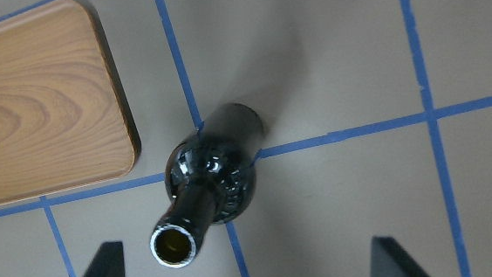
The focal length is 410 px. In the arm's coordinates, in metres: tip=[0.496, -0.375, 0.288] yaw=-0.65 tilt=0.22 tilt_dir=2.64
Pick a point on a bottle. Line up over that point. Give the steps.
Bottle: at (209, 175)
Where the gripper would land: (285, 112)
Offset right in the image ≈ -0.046 m
Offset up in the image ≈ -0.017 m
Image right, in the arm's axes = (cos(yaw), sin(yaw)) = (cos(-0.65), sin(-0.65)) = (0.796, -0.605)
Image up, in the arm's axes = (-sin(yaw), cos(yaw)) = (0.605, 0.796)
Move = offset right × image right + offset up × image up = -0.046 × (0.796, -0.605) + (-0.017) × (0.605, 0.796) = (-0.047, 0.014) m
Goal = tip + move = (0.496, -0.375) + (-0.047, 0.014) = (0.449, -0.361) m
Length of the move = √((-0.047)² + 0.014²) = 0.049 m
Lined up before moving (within 0.02 m)? 0.049 ≥ 0.02, so no
